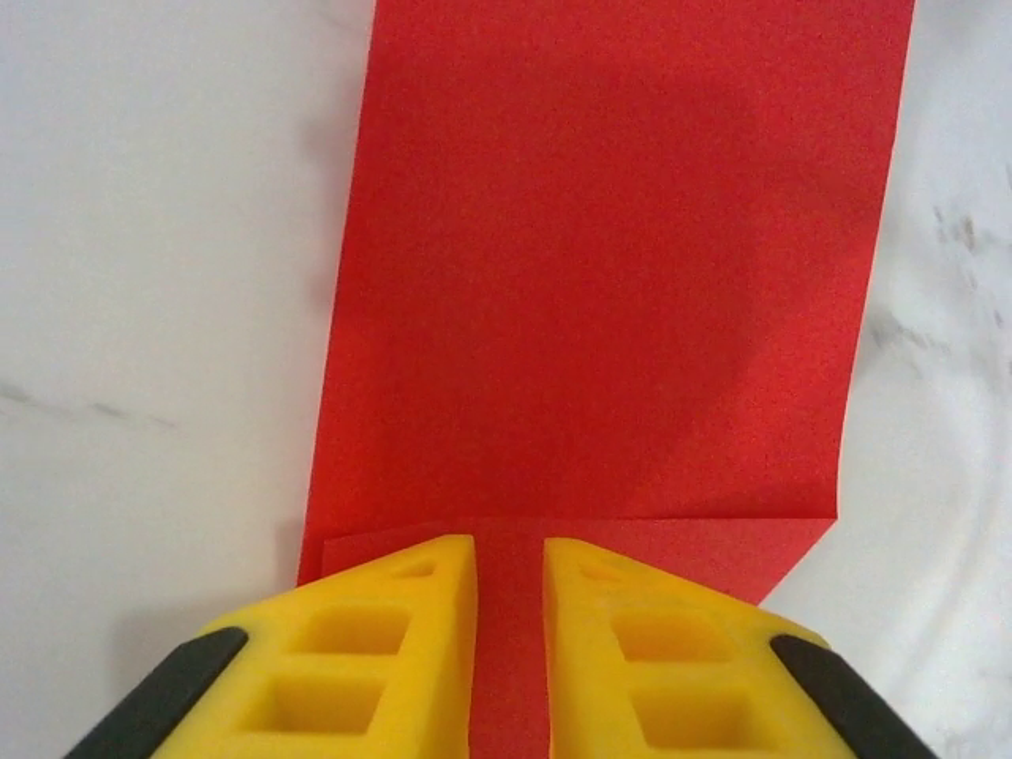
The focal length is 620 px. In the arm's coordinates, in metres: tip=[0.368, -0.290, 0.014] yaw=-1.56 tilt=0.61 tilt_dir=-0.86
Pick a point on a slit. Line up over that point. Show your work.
Slit: at (509, 554)
Spot straight below the gripper: (507, 567)
Error right in the image ≈ 0.001 m
Error up in the image ≈ 0.002 m
Image right, in the arm's axes = (cos(yaw), sin(yaw)) = (cos(-1.56), sin(-1.56)) = (0.011, -1.000)
Image up, in the arm's axes = (-sin(yaw), cos(yaw)) = (1.000, 0.011)
Move = error right × image right + error up × image up = 0.001 × (0.011, -1.000) + 0.002 × (1.000, 0.011) = (0.002, -0.001) m
New position = tip + move = (0.368, -0.290) + (0.002, -0.001) = (0.370, -0.291) m
Length of the move = √(0.002² + (-0.001)²) = 0.002 m
Lined up before the move (within 0.02 m)? 0.002 < 0.02, so yes
